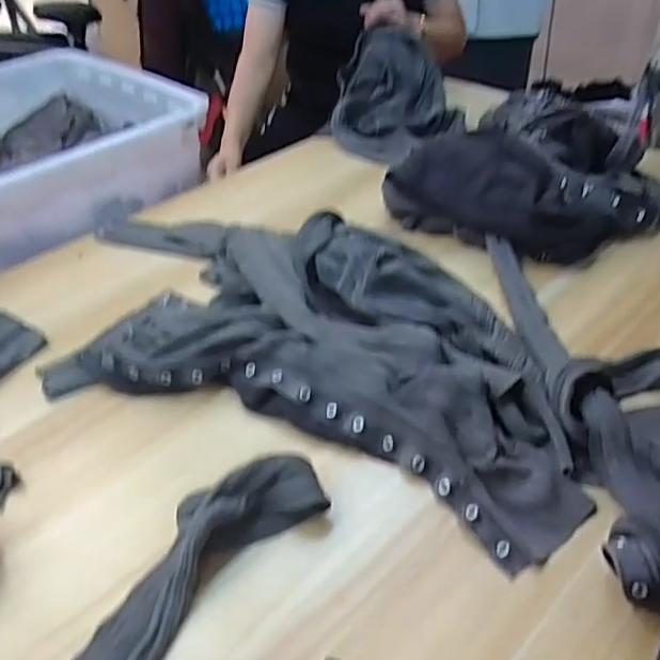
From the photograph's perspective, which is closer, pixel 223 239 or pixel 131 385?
pixel 131 385

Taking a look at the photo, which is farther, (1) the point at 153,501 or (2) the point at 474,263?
(2) the point at 474,263

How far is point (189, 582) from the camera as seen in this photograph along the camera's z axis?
1.534 ft

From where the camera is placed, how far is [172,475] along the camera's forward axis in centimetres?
55.9

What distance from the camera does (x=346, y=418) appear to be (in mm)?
582

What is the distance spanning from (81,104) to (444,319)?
1912 millimetres

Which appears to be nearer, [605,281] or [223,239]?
[605,281]

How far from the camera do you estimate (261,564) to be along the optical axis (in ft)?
1.620

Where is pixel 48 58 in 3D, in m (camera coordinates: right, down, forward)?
(-0.953, -0.920, 2.035)

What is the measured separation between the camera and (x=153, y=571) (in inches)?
19.28

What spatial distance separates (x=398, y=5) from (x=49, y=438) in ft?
3.458

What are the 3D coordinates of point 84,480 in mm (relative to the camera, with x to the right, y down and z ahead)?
(-232, 142, 568)

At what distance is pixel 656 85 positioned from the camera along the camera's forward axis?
3.132 feet

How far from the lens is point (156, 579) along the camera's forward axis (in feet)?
1.575

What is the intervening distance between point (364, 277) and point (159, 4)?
6.306 ft

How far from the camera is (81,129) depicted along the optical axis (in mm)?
1989

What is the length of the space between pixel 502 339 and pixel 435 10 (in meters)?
0.998

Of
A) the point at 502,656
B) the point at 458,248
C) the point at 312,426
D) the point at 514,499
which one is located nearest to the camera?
the point at 502,656

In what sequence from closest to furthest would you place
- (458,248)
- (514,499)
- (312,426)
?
(514,499) < (312,426) < (458,248)

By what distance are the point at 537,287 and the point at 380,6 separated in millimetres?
771

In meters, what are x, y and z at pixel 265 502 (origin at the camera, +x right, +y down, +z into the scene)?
(-0.055, 0.147, 0.511)

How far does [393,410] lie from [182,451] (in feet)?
0.681

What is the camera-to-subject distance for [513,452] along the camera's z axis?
532 mm
